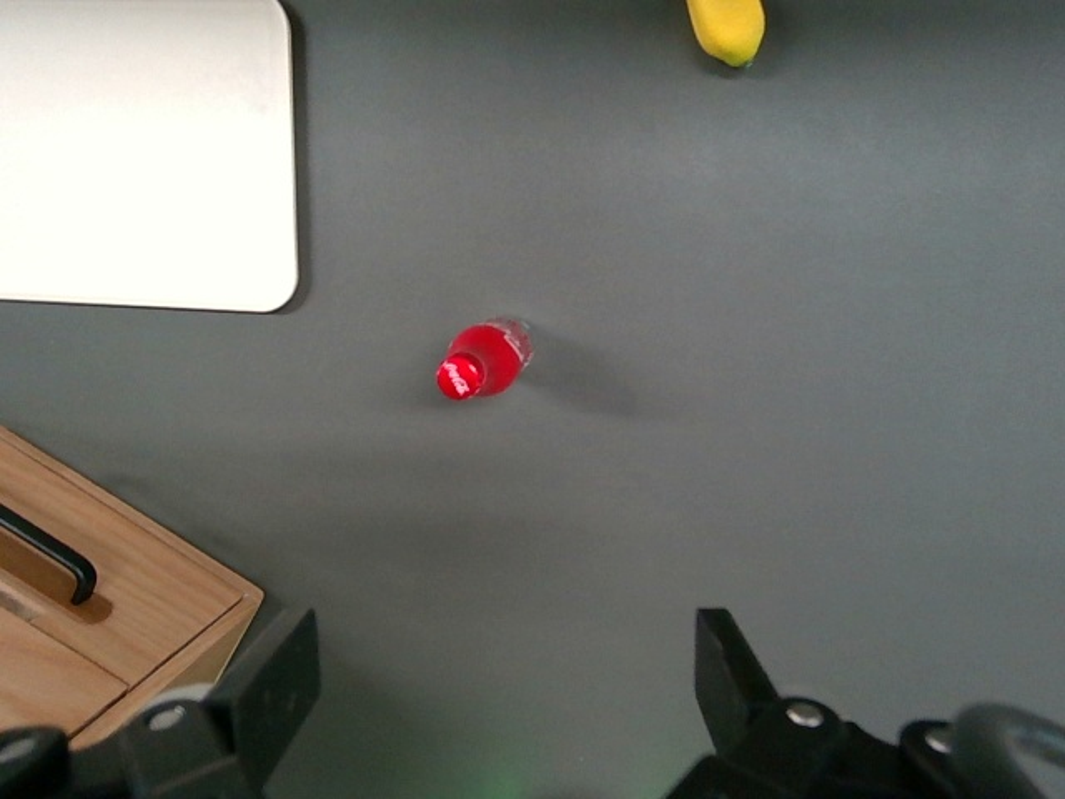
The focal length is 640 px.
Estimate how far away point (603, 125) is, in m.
0.53
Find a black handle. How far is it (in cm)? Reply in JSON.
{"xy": [24, 528], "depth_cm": 50.9}
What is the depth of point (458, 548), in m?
0.62
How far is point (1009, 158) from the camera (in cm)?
50.5
